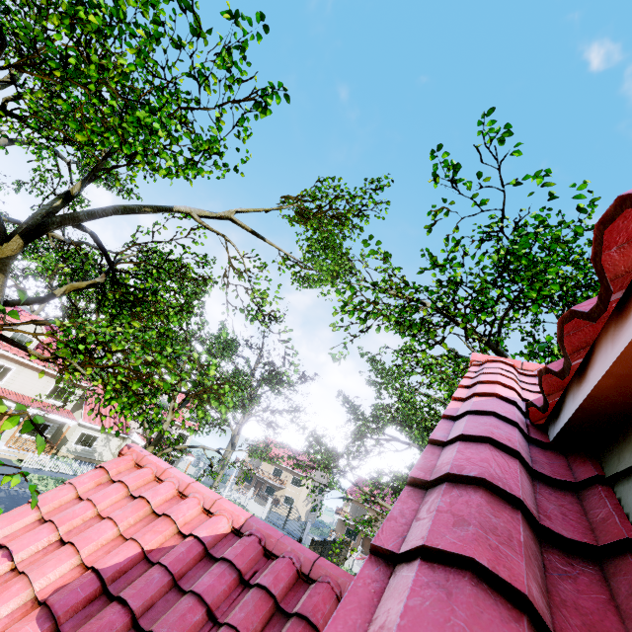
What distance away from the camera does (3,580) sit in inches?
132

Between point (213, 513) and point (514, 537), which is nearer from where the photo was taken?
point (514, 537)

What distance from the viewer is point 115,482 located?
15.6 feet

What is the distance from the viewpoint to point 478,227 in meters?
13.9

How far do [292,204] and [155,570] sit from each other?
752 centimetres

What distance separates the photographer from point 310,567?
3498 mm

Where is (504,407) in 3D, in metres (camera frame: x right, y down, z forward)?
(1.26, 0.61, 2.11)

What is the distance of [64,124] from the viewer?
794 inches

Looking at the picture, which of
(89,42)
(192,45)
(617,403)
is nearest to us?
(617,403)

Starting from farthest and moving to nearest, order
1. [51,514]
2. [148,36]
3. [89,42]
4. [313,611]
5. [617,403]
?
[89,42] > [51,514] > [148,36] > [313,611] > [617,403]

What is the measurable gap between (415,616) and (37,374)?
3386 centimetres

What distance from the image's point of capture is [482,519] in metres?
1.05

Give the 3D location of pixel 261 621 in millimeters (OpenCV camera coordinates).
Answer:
(-520, 2902, 3000)

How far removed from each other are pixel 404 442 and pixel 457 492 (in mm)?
16842

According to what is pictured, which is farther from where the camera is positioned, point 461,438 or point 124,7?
point 124,7

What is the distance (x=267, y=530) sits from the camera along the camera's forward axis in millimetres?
3910

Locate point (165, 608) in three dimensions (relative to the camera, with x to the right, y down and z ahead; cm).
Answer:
(-149, 289, 312)

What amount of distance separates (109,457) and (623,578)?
4057 cm

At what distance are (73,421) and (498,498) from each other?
111ft

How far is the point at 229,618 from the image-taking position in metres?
2.99

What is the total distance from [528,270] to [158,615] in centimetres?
908

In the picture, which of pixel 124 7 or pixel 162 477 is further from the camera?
pixel 162 477

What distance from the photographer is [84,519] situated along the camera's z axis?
4.07 m
